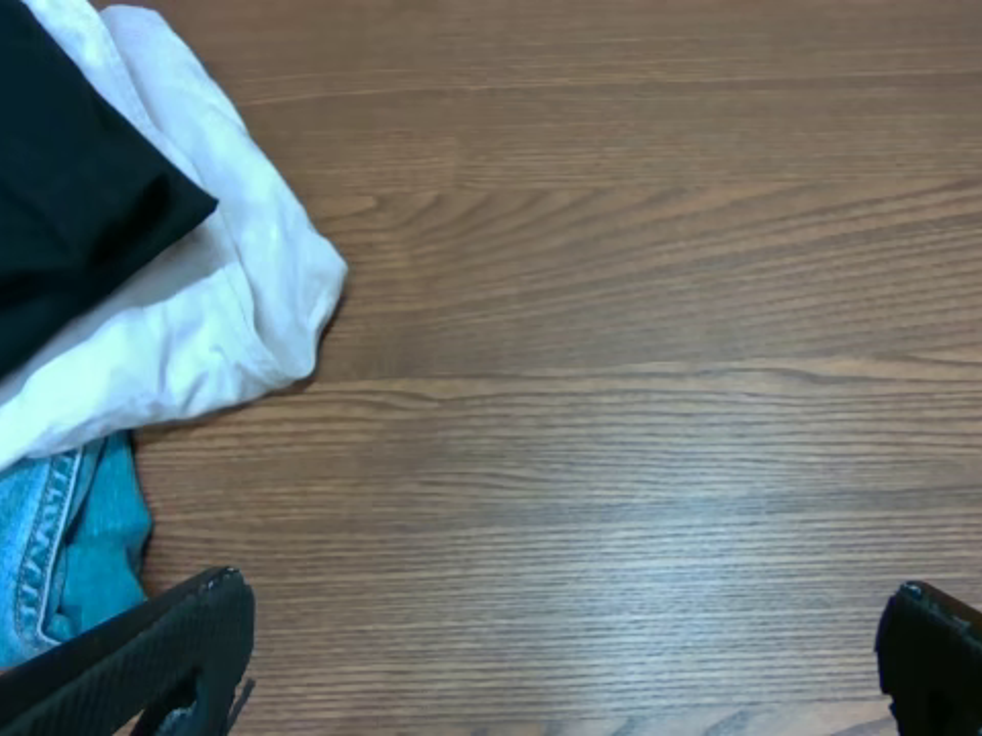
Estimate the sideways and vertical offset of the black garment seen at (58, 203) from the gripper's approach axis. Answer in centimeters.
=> 18.9 centimeters left and 2.0 centimeters up
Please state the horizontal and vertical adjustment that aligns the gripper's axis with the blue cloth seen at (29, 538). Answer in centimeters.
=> 22.4 centimeters left and 11.1 centimeters down
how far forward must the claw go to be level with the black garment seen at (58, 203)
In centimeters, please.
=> 17.4 centimeters
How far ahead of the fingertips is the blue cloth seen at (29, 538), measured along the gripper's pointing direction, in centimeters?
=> 14.2 centimeters
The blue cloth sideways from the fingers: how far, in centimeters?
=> 22.4 centimeters left
